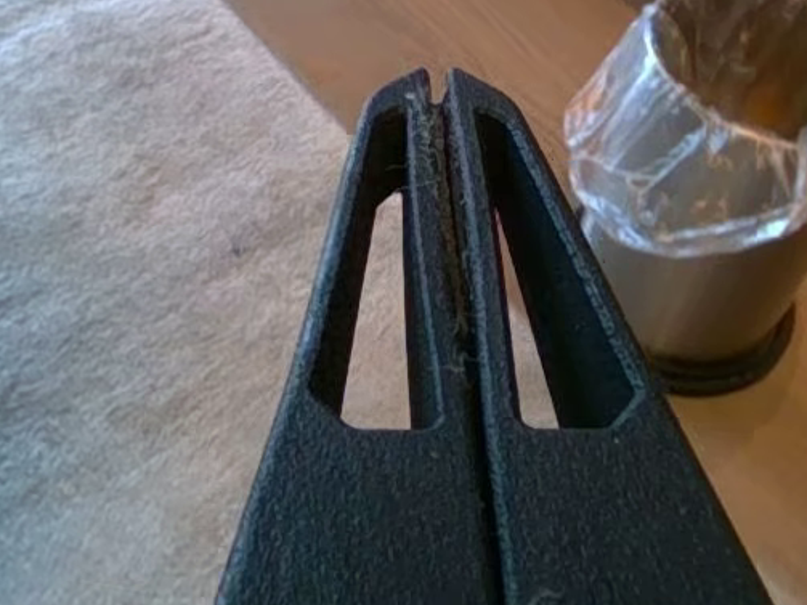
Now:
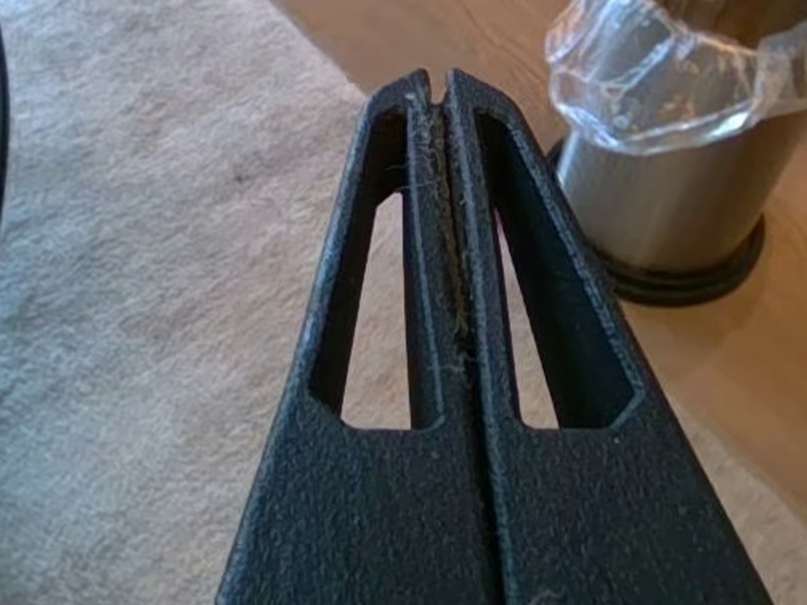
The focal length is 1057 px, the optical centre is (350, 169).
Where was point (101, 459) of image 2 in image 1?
[85, 571]
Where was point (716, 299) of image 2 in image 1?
[742, 388]
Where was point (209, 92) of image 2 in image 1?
[206, 154]
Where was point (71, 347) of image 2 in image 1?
[54, 442]
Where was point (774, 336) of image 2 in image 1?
[806, 430]
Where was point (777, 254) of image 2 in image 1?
out of view
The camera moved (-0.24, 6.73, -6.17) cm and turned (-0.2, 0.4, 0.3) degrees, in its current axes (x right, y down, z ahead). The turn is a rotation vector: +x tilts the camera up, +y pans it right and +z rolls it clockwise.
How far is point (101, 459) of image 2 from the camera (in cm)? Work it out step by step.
Match in image 1: (85, 571)
Lens distortion: small
Without the rotation = (85, 571) rotated by (0.2, -0.4, -0.3) degrees = (80, 569)
Disparity in y = 569 − 459 = 110 px
Pixels from centre = 569 − 169 = 400 px
Depth = (focal length × move down − pixels from centre × move ahead) ÷ disparity = (1057 × 6.73 − 400 × (-6.17)) ÷ 110 = (7113.61 − (-2468)) ÷ 110 = 9581.61 ÷ 110 = 87.1 cm
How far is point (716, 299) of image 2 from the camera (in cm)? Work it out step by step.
Match in image 1: (742, 388)
Lens distortion: small
Without the rotation = (742, 388) rotated by (0.2, -0.4, -0.3) degrees = (734, 382)
Disparity in y = 382 − 299 = 83 px
Pixels from centre = 382 − 169 = 213 px
Depth = (focal length × move down − pixels from centre × move ahead) ÷ disparity = (1057 × 6.73 − 213 × (-6.17)) ÷ 83 = (7113.61 − (-1314.21)) ÷ 83 = 8427.82 ÷ 83 = 101.5 cm
